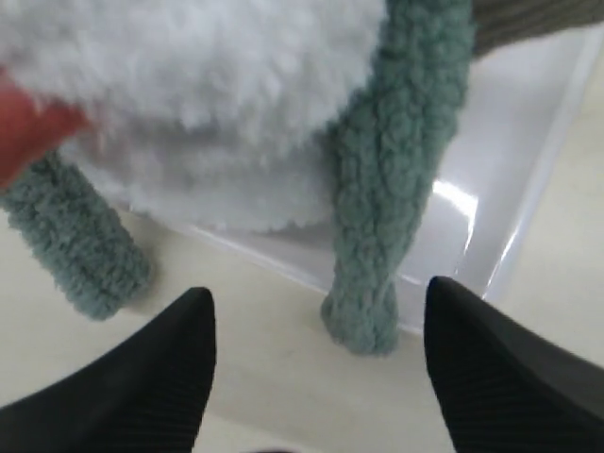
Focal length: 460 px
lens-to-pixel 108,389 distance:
71 millimeters
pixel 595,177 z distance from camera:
205 millimeters
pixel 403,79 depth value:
86 millimeters
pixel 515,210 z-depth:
209 millimeters
